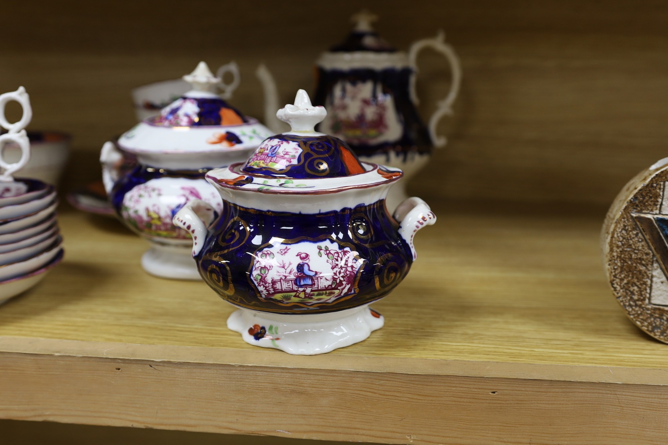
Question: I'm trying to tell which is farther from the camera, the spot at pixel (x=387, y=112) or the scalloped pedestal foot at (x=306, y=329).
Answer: the spot at pixel (x=387, y=112)

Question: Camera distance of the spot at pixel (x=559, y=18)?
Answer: 908mm

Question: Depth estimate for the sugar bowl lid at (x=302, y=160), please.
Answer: 586mm

